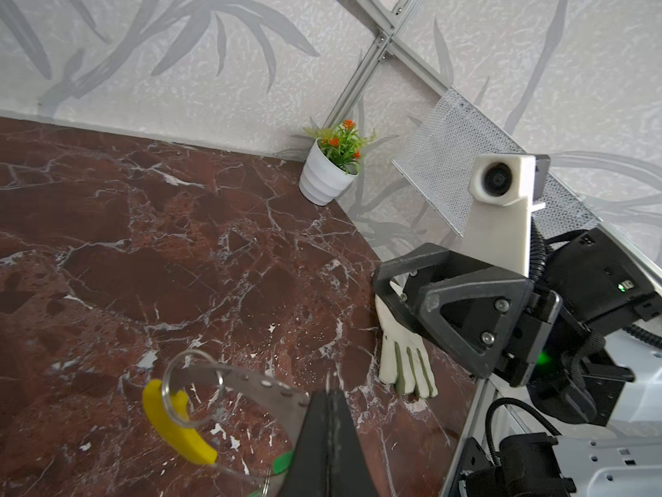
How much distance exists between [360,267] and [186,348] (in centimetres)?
41.1

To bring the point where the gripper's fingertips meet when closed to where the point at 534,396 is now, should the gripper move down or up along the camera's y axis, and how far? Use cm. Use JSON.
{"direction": "down", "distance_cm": 7.5}

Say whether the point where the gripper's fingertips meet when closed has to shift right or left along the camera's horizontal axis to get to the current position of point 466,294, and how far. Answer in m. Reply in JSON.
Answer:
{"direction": "right", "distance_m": 0.079}

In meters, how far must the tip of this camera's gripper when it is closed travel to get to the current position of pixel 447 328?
0.095

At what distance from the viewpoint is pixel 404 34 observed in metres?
0.695

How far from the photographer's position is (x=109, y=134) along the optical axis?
1.495 feet

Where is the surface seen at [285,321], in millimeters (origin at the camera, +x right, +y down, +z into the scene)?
(-71, 105, 433)

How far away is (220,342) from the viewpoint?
35.3 centimetres

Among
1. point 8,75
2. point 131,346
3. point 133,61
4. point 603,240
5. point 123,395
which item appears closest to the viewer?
point 603,240

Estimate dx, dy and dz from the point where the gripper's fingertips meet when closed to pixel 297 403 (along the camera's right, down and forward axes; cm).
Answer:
(-1.2, 0.9, 2.0)

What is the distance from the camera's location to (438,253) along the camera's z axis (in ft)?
0.701

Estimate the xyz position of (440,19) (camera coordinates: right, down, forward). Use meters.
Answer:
(0.253, -0.496, 0.645)

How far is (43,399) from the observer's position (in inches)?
9.18

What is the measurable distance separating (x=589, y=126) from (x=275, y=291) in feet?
2.114

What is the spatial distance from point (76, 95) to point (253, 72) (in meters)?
0.309

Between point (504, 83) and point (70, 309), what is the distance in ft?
2.646

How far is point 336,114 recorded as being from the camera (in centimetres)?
81.7

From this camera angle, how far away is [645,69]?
478 mm

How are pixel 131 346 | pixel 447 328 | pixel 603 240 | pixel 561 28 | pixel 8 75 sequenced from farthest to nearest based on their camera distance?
pixel 561 28 → pixel 8 75 → pixel 131 346 → pixel 603 240 → pixel 447 328

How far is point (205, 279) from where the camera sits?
1.295 feet

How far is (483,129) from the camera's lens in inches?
22.14

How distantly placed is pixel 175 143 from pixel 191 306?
0.339 meters

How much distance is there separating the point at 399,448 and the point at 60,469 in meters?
0.386

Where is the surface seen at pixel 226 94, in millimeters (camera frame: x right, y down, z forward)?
(-219, -303, 583)

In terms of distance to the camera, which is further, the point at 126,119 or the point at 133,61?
the point at 126,119

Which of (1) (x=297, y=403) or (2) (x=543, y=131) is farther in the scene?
(2) (x=543, y=131)

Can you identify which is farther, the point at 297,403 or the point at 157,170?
the point at 157,170
